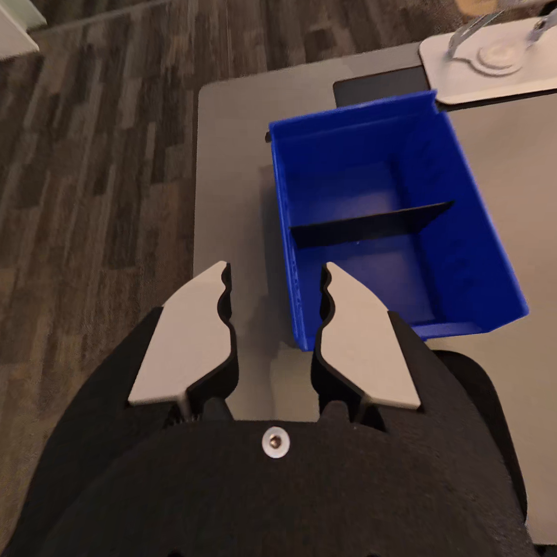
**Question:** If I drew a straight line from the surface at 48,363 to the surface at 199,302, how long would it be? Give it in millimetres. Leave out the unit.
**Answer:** 1600

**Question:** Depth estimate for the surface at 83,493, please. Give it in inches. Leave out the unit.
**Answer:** 1.7

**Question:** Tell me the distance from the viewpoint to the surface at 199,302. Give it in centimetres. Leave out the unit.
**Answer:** 9.4

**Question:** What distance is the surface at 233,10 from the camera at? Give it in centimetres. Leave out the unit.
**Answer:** 173.3

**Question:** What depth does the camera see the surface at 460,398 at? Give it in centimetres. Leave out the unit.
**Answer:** 6.2

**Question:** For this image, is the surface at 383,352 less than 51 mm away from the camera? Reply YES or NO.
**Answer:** NO

